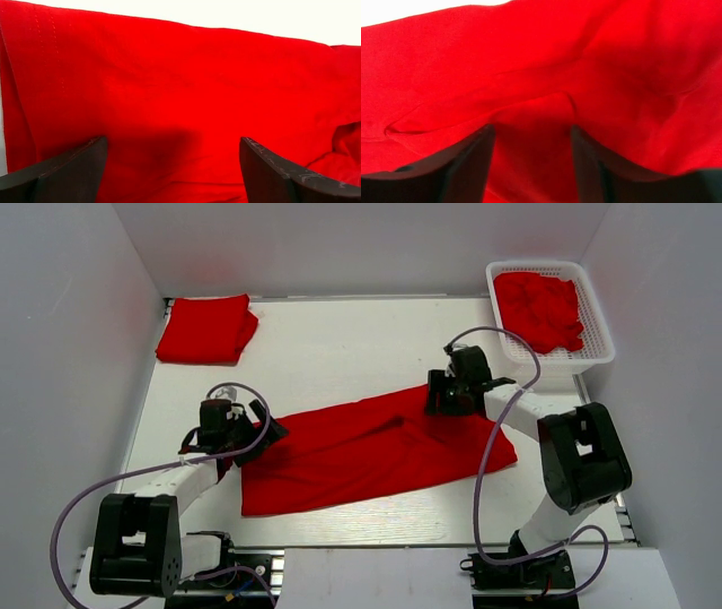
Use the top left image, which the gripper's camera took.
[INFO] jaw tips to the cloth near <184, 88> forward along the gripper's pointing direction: 41 mm
